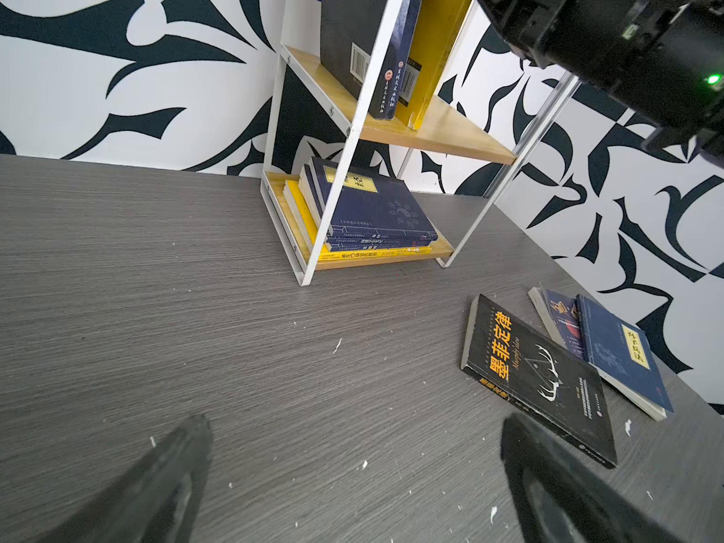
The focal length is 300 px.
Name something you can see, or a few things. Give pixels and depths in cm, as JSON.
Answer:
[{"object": "yellow label", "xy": [635, 347], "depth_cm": 57.0}]

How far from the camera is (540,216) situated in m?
0.872

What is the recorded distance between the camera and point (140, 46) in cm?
37.7

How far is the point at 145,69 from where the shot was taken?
0.395 m

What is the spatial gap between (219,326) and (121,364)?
8.5cm

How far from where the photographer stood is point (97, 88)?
38.4cm

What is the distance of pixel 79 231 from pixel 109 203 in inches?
2.17

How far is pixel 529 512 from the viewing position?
8.9 centimetres

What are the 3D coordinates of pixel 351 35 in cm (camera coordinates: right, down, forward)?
(-1.1, -22.6, 30.1)

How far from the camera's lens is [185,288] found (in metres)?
0.335

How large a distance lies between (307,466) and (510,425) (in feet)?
0.680

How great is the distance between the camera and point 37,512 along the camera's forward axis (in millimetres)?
192

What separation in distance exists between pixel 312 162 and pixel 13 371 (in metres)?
0.358

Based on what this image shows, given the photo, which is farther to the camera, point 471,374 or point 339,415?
point 471,374

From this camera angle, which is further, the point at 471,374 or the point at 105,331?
the point at 471,374

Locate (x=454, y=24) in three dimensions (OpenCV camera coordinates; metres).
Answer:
(0.090, -0.226, 0.290)

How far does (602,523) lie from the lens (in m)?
0.064

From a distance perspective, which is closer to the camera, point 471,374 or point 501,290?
point 471,374
